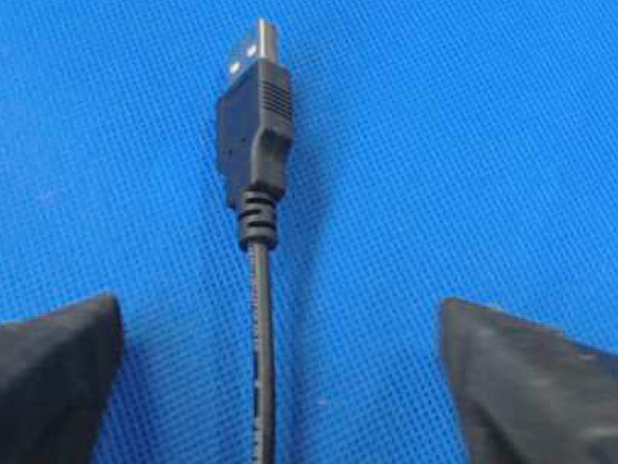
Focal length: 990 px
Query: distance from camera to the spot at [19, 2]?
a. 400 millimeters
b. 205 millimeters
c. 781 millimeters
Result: b. 205 millimeters
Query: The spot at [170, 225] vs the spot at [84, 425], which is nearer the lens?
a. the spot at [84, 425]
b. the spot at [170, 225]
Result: a. the spot at [84, 425]
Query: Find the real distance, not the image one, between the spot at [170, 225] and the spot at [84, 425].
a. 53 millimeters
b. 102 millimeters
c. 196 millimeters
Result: a. 53 millimeters
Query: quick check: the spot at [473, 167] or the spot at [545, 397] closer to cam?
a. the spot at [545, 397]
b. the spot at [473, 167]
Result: a. the spot at [545, 397]
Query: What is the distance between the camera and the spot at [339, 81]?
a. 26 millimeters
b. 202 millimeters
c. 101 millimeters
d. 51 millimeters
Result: b. 202 millimeters
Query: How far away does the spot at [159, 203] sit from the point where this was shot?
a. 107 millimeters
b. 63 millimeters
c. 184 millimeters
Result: c. 184 millimeters
